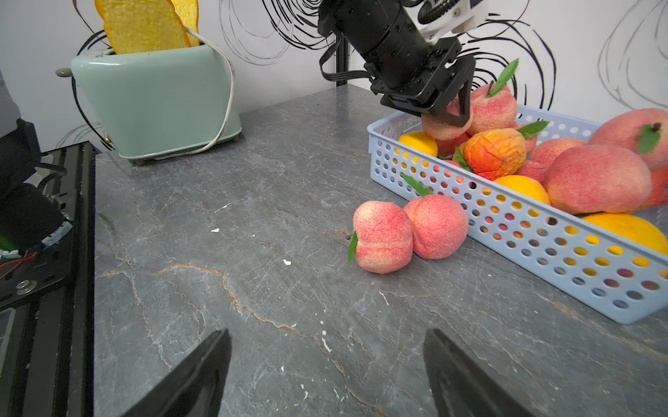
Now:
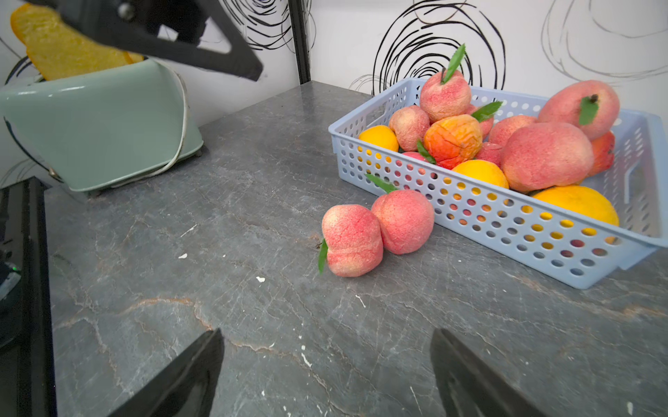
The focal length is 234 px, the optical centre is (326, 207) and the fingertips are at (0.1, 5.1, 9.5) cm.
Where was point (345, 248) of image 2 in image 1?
[377, 242]
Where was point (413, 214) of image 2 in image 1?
[448, 219]
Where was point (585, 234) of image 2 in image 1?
[635, 264]
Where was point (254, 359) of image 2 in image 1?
[276, 336]
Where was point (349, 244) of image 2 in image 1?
[381, 239]
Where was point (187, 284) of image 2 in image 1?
[217, 256]
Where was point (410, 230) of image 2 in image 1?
[442, 235]
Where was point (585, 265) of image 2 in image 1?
[631, 298]
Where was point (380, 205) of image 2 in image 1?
[413, 208]
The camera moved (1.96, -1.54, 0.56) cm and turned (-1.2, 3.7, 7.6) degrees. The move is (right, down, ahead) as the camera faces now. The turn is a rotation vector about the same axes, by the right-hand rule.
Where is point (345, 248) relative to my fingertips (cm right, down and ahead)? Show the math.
Same point in image 1: (377, 242)
Lens distortion: small
With the camera's turn undone = (377, 242) rotated by (1.2, -3.7, -7.6) degrees = (365, 231)
Disparity in x = 365 - 345 = 20 px
Pixels from centre = 365 - 326 = 39 px
Depth = (focal length × move right - pixels from centre × move ahead) / disparity = (234 × 1.96 - 39 × 0.56) / 20 = (458.64 - 21.84) / 20 = 436.8 / 20 = 21.8 cm
Right of the camera ≈ 1.8 cm
Down from the camera ≈ 3.6 cm
From the fingertips = (right, down, depth) - fingertips = (1.8, 3.6, 21.8) - (0.1, 5.1, 9.5) = (1.7, -1.5, 12.3) cm
Between the fingers? no
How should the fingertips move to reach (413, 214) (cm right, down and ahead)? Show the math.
Same point in image 1: (448, 219)
Lens distortion: small
With the camera's turn undone = (448, 219) rotated by (1.2, -3.7, -7.6) degrees = (430, 199)
Disparity in x = 430 - 413 = 17 px
Pixels from centre = 430 - 326 = 104 px
Depth = (focal length × move right - pixels from centre × move ahead) / disparity = (234 × 1.96 - 104 × 0.56) / 17 = (458.64 - 58.24) / 17 = 400.4 / 17 = 23.6 cm
Right of the camera = (x - centre x) × depth / focal length = (413 - 326) × 23.6 / 234 = 8.8 cm
Down from the camera = (y - centre y) × depth / focal length = (214 - 207) × 23.6 / 234 = 0.7 cm
From the fingertips = (right, down, depth) - fingertips = (8.8, 0.7, 23.6) - (0.1, 5.1, 9.5) = (8.7, -4.4, 14.1) cm
Between the fingers? no
